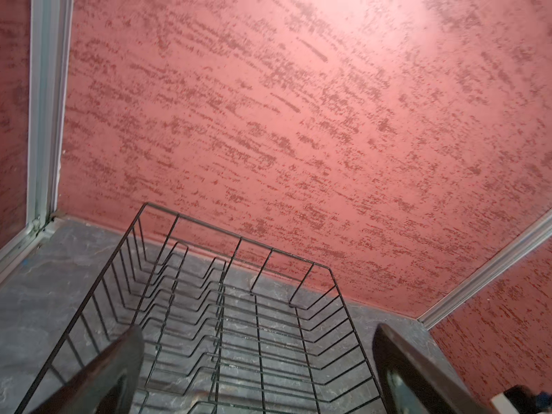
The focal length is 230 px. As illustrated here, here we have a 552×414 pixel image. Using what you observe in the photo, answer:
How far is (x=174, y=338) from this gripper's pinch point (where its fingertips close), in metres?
0.375

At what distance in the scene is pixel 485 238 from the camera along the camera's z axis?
74.2 centimetres

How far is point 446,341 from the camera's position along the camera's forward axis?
2.822 feet

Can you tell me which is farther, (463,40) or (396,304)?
(396,304)

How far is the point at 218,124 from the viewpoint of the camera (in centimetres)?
43.1

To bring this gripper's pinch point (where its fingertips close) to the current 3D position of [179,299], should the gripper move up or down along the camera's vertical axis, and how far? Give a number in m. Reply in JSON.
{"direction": "down", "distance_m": 0.121}

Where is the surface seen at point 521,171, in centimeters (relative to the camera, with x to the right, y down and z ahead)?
(59.8, -8.3, 61.9)

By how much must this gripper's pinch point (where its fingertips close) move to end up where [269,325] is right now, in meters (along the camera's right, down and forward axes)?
(-0.008, 0.196, 0.422)

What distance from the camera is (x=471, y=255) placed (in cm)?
77.4

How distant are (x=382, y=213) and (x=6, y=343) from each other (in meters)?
0.718

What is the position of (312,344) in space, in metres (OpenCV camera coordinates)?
(0.079, 0.294, 0.539)

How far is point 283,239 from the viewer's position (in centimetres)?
60.7

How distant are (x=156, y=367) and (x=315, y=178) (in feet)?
1.416

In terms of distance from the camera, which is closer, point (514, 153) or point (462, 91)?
point (462, 91)

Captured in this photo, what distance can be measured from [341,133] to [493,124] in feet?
1.099

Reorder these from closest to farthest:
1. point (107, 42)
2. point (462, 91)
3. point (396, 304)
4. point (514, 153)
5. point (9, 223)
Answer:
point (107, 42) < point (9, 223) < point (462, 91) < point (514, 153) < point (396, 304)

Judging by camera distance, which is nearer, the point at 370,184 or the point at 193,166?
the point at 193,166

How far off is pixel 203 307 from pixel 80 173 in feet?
1.158

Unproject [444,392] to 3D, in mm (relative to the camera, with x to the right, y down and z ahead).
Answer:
(45, 47, 66)

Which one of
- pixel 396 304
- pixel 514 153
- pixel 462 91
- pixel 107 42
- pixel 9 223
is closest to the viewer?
pixel 107 42

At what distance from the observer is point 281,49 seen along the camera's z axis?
1.266 ft

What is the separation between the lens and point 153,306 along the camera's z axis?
40.4cm

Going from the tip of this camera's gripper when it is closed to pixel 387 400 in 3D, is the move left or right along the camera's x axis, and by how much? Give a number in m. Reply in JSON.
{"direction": "right", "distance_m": 0.049}

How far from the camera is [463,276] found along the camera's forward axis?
83.1cm

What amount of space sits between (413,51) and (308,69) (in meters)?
0.186

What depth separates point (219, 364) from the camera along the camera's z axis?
0.389 meters

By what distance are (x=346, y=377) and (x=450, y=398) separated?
562 mm
